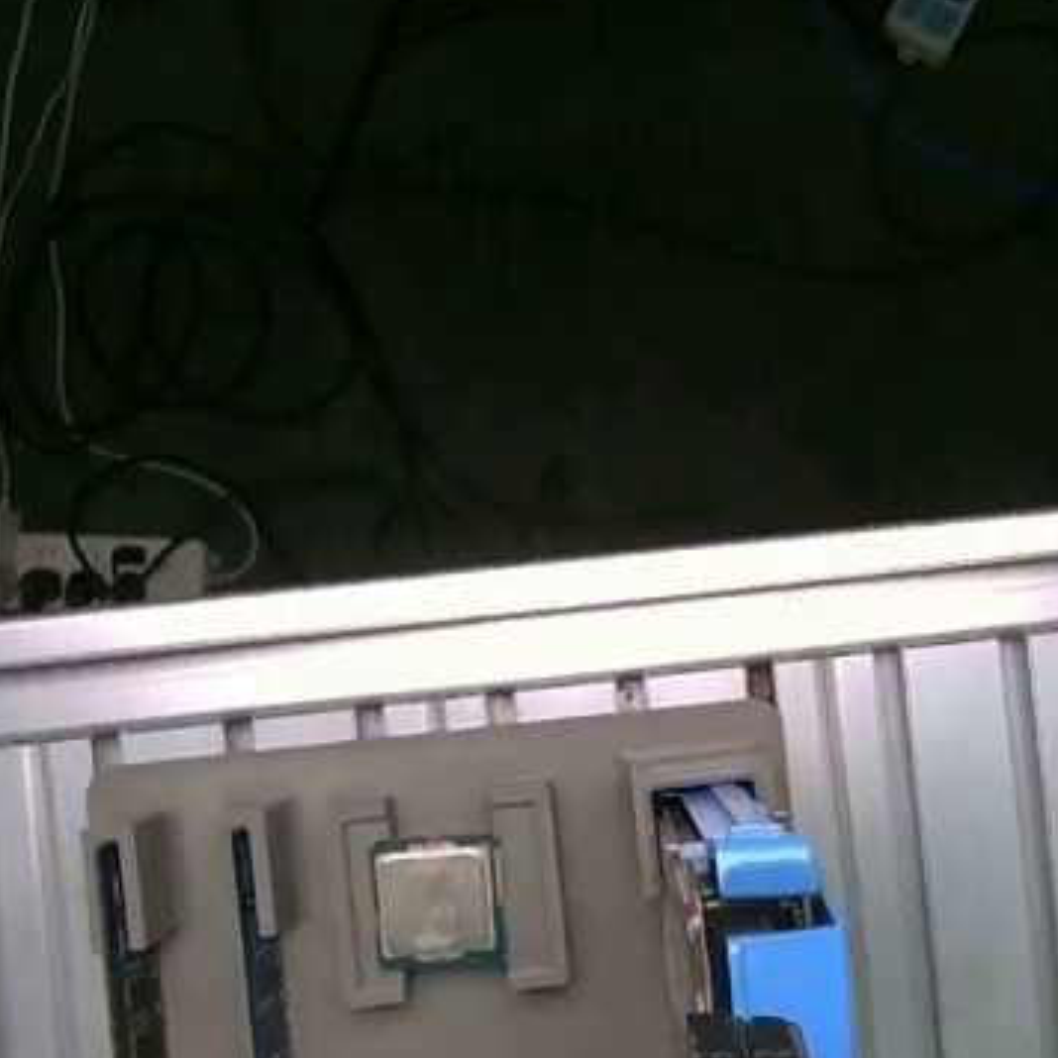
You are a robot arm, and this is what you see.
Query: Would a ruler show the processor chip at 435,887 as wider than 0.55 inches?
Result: Yes
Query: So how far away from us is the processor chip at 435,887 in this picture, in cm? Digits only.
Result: 34
